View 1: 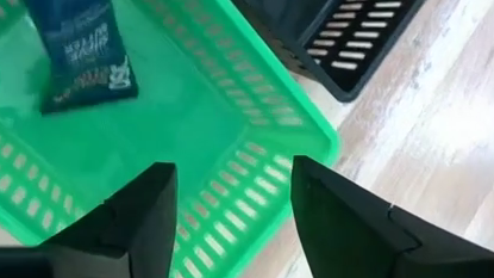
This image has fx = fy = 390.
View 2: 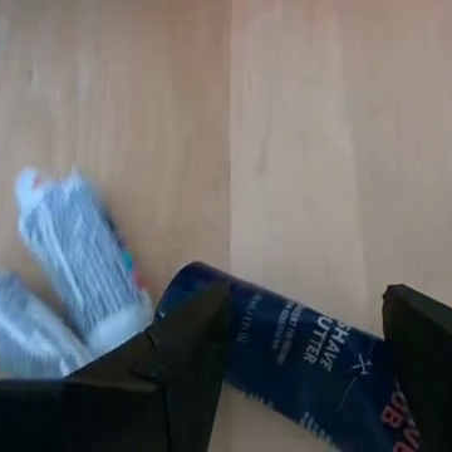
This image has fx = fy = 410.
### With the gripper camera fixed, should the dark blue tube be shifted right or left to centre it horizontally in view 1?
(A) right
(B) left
A

